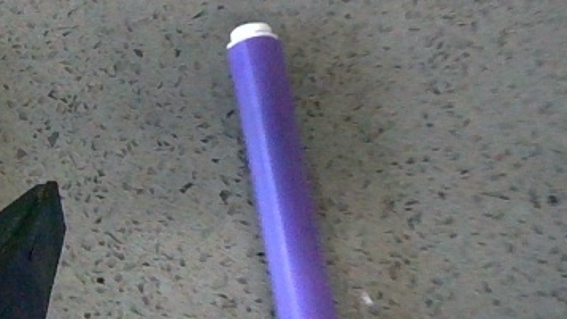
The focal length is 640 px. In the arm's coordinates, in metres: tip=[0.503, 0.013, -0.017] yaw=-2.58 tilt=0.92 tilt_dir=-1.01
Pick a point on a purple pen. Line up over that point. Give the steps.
Purple pen: at (307, 315)
Spot straight below the gripper: (282, 257)
Offset right in the image ≈ 0.007 m
Offset up in the image ≈ -0.014 m
Image right, in the arm's axes = (cos(yaw), sin(yaw)) = (cos(-2.58), sin(-2.58)) = (-0.846, -0.533)
Image up, in the arm's axes = (-sin(yaw), cos(yaw)) = (0.533, -0.846)
Move = offset right × image right + offset up × image up = 0.007 × (-0.846, -0.533) + (-0.014) × (0.533, -0.846) = (-0.013, 0.008) m
Target = tip + move = (0.503, 0.013) + (-0.013, 0.008) = (0.490, 0.021) m
Length of the move = √((-0.013)² + 0.008²) = 0.015 m
Lined up already (within 0.02 m)? 0.015 < 0.02, so yes
